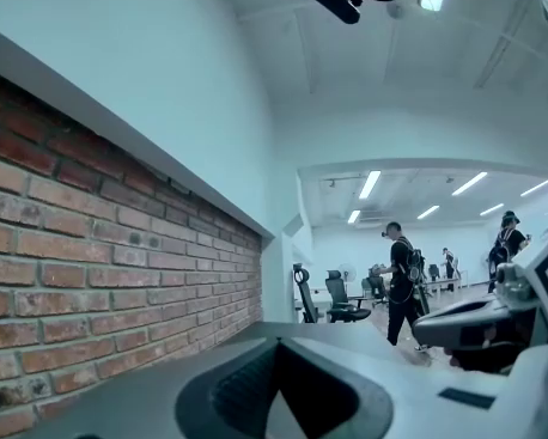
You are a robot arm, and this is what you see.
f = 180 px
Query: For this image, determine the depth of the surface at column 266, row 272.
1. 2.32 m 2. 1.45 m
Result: 2
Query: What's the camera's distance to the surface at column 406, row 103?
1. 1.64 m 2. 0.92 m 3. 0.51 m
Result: 1
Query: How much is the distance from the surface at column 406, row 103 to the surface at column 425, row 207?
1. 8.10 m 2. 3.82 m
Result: 2
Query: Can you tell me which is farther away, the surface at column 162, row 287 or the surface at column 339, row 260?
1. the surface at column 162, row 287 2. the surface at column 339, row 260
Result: 2
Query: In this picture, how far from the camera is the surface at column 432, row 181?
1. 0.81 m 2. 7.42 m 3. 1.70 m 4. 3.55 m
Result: 4
